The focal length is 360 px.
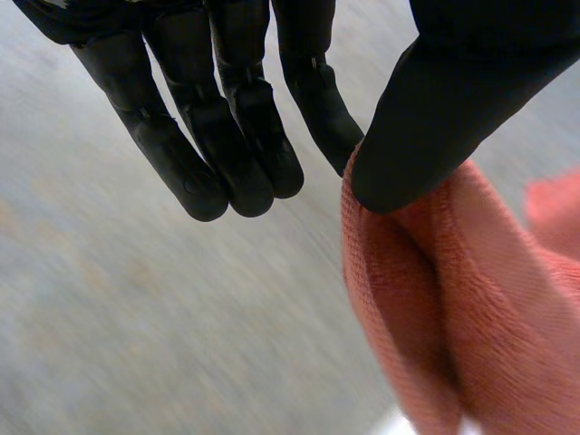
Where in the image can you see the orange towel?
(471, 309)

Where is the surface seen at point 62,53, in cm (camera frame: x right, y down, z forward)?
(-36.4, -26.7, 56.1)

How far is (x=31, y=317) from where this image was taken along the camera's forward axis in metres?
0.47

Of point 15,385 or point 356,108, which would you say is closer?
point 15,385

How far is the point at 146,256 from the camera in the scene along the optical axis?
1.677 feet

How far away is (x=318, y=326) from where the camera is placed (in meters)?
0.54

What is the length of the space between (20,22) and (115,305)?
47.1 cm

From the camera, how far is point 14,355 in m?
0.46

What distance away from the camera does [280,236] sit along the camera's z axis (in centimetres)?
55.6

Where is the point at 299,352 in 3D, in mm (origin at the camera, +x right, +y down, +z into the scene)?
(13, 197, 526)

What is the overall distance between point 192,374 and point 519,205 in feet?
2.13

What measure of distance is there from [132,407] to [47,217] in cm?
29.2

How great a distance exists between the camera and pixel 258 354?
510 mm

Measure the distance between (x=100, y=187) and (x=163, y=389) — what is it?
1.001 feet

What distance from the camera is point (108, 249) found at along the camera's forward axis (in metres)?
0.51

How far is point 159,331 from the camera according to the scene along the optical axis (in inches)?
19.17

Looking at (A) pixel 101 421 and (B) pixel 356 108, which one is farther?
(B) pixel 356 108
